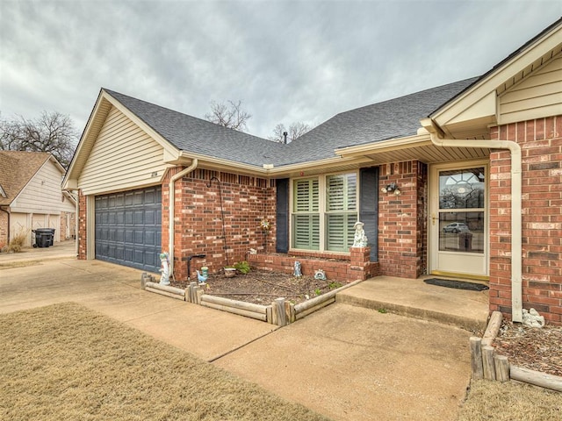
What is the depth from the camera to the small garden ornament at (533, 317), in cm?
308.2
